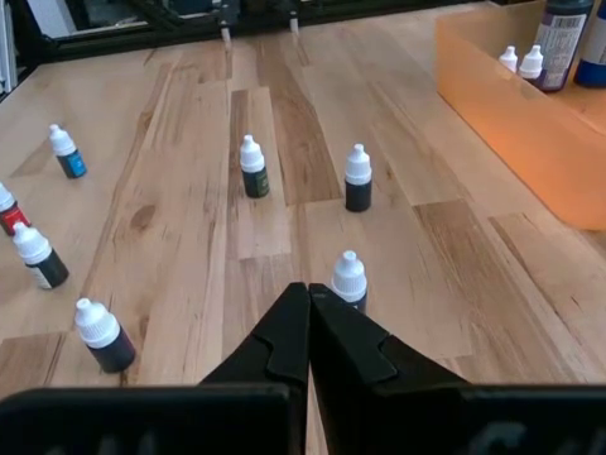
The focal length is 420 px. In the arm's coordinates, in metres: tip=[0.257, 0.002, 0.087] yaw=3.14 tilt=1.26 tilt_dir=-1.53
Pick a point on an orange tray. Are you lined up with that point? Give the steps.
Orange tray: pixel (544, 114)
Going straight down, the gripper lands: below the picture
Gap right in the picture ~ 0.155 m
Gap up in the picture ~ 0.166 m
Picture right, in the arm's axes = (cos(yaw), sin(yaw)) = (cos(3.14), sin(3.14)) = (-1.000, 0.002)
Picture up, in the arm's axes = (-sin(yaw), cos(yaw)) = (-0.002, -1.000)
Move = gap right * picture right + gap up * picture up = 0.155 * (-1.000, 0.002) + 0.166 * (-0.002, -1.000) = (-0.155, -0.166) m
Target = tip + move = (0.257, 0.002) + (-0.155, -0.166) = (0.102, -0.164) m
Distance to move = sqrt((-0.155)**2 + (-0.166)**2) = 0.227 m
Lined up (within 0.02 m)? 0.227 >= 0.02, so no
